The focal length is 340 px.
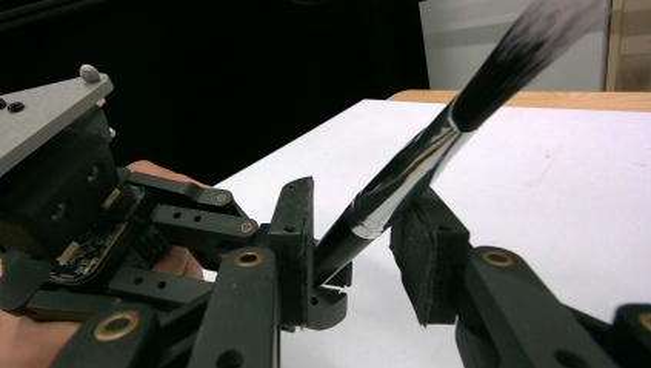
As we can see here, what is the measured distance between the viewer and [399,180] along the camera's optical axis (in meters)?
0.080

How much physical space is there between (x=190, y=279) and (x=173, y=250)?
45mm

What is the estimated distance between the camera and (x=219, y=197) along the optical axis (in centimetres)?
15.8

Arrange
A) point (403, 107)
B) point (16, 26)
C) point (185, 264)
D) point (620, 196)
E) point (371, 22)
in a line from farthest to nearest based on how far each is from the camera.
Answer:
1. point (371, 22)
2. point (16, 26)
3. point (403, 107)
4. point (620, 196)
5. point (185, 264)

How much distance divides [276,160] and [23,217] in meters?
0.402

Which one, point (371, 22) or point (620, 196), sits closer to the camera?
point (620, 196)

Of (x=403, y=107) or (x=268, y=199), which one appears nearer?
(x=268, y=199)

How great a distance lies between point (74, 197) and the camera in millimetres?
124

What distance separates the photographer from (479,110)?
0.202ft

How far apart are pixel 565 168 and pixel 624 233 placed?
83mm

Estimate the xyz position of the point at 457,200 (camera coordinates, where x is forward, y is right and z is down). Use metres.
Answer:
(0.288, 0.114, 0.015)

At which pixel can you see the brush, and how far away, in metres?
[416,168], 0.077 metres

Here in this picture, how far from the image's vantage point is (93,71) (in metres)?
0.118

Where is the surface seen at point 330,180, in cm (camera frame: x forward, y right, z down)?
(39.7, 0.6, -0.4)

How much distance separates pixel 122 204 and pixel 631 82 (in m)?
1.667

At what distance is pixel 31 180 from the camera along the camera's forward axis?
11.3 cm

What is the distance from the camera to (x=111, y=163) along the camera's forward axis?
13.9 cm

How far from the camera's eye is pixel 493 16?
4.413 ft
